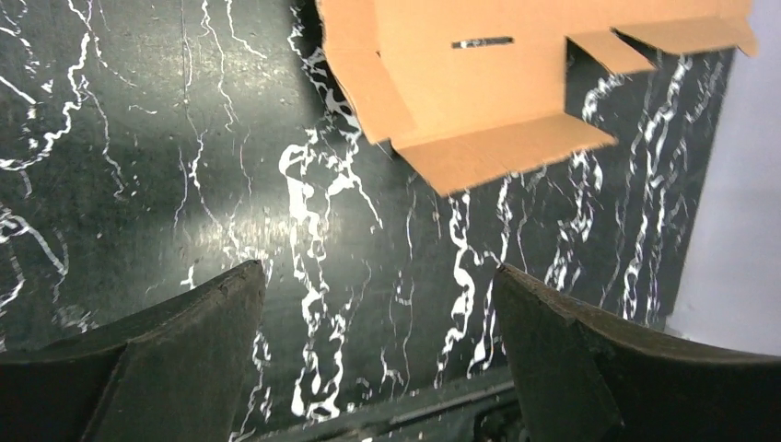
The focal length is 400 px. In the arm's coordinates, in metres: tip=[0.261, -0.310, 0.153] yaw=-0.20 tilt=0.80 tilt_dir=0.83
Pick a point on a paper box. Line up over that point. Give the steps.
Paper box: pixel (448, 66)
Spot straight below the gripper: (283, 213)
Offset right in the image ≈ 0.125 m
Offset up in the image ≈ 0.101 m
Image right, in the arm's axes = (cos(yaw), sin(yaw)) = (cos(-0.20), sin(-0.20)) = (0.980, -0.199)
Image up, in the arm's axes = (-sin(yaw), cos(yaw)) = (0.199, 0.980)
Move = offset right × image right + offset up × image up = 0.125 × (0.980, -0.199) + 0.101 × (0.199, 0.980) = (0.143, 0.074) m
Target = tip + move = (0.261, -0.310) + (0.143, 0.074) = (0.404, -0.236) m
Length of the move = √(0.143² + 0.074²) = 0.161 m
Lined up to begin with (within 0.02 m)? 0.161 ≥ 0.02, so no
